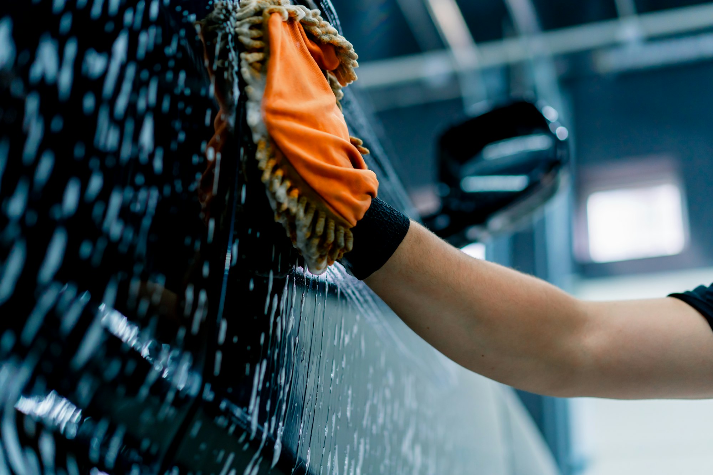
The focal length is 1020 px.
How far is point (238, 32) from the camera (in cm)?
72.9
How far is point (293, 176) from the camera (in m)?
0.730
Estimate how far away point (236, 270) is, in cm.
70.8
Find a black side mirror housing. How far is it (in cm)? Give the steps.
Location: (497, 170)
Opposite edges: (437, 233), (554, 110)
Size in pixels = √((554 - 437)² + (233 - 110)²) = 170 px
Actual size ≈ 25.8 cm
Depth = focal length × actual size / size in pixels = 1020 × 25.8 / 170 = 154.8 cm
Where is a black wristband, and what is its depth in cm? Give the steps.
Location: (375, 239)
Opposite edges: (353, 274), (393, 208)
Size in pixels = √((393 - 353)² + (274 - 208)²) = 77 px
Actual size ≈ 6.2 cm
Depth = focal length × actual size / size in pixels = 1020 × 6.2 / 77 = 82.1 cm
